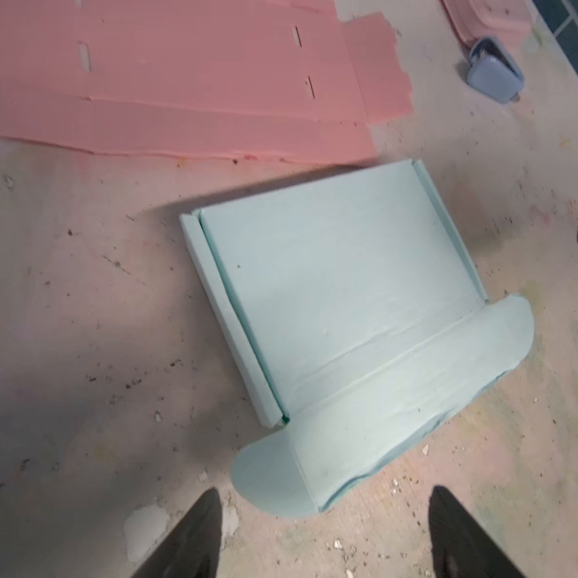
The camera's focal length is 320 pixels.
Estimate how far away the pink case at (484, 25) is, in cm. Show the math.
True span ≈ 8.6 cm
Edge pixels: (453, 25), (531, 25)
Apparent span = 531 - 453 = 78 px
Depth = focal length · true span / apparent span = 320 · 8.6 / 78 = 35.3 cm
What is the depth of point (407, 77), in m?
0.30
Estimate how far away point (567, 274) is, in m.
0.32
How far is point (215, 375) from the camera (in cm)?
17.8
